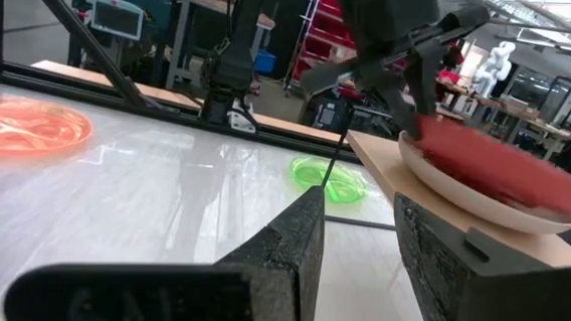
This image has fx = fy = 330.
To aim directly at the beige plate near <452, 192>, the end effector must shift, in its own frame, down.
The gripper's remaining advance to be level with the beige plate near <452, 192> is 15.6 cm.
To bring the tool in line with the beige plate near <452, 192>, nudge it right.
